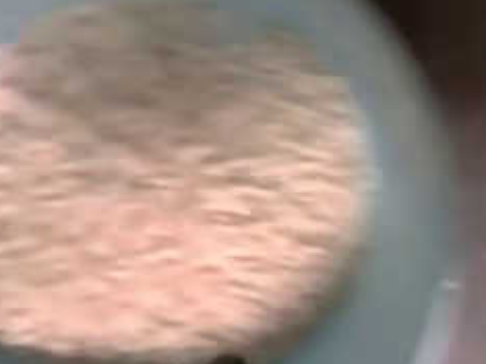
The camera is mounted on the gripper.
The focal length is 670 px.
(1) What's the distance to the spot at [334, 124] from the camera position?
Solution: That's 14.7 cm.
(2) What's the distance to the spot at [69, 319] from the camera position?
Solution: That's 16.1 cm.
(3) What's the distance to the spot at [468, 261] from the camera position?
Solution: That's 16.1 cm.
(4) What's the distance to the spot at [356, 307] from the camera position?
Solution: That's 14.8 cm.
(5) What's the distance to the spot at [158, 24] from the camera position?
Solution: That's 14.8 cm.
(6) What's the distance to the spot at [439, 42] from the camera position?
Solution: That's 14.9 cm.
